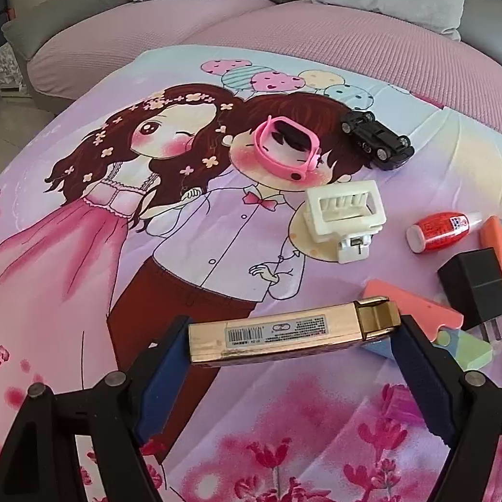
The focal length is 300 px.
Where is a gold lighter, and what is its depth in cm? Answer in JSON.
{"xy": [321, 330], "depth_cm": 10.2}
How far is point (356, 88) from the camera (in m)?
0.318
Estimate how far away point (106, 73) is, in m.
0.530
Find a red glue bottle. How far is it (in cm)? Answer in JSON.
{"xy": [437, 232], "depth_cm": 19.4}
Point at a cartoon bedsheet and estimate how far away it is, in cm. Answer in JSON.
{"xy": [141, 212], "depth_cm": 20.5}
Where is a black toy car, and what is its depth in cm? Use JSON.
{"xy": [388, 149], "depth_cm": 22.9}
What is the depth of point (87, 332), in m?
0.151
